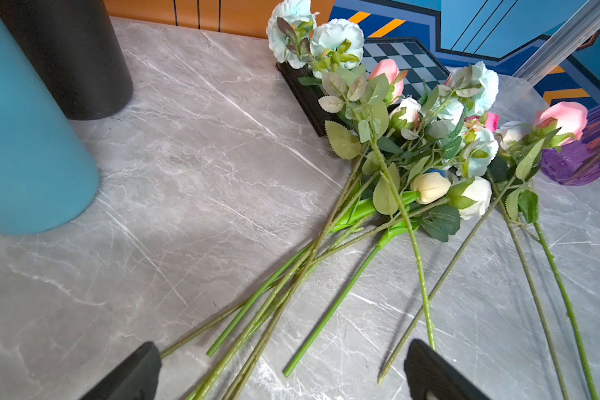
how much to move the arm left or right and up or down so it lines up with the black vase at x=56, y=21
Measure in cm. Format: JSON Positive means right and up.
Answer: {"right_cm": -19.5, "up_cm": 12.5}
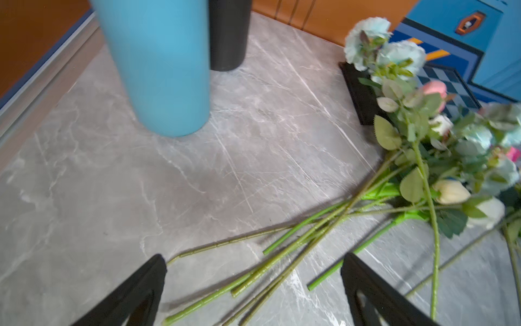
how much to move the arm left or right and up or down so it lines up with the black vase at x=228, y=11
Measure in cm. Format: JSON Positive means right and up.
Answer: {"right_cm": -3.5, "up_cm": 14.3}
